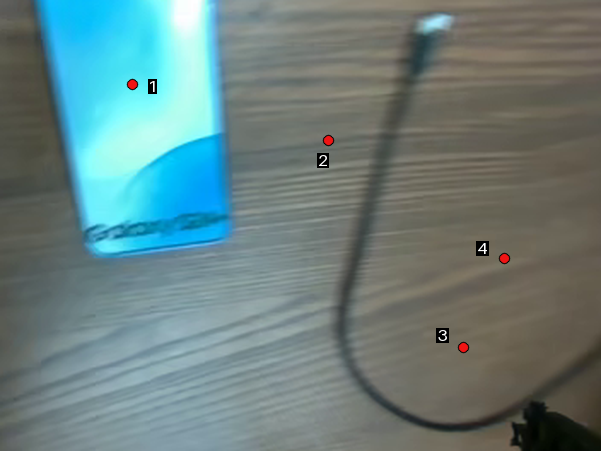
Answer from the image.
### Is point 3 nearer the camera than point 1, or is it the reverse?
That would be point 1.

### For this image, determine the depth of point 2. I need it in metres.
That's 0.296 meters.

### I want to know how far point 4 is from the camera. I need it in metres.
0.357 meters from the camera.

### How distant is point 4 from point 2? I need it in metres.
Roughly 0.144 meters in a straight line.

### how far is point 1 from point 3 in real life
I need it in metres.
Roughly 0.268 meters.

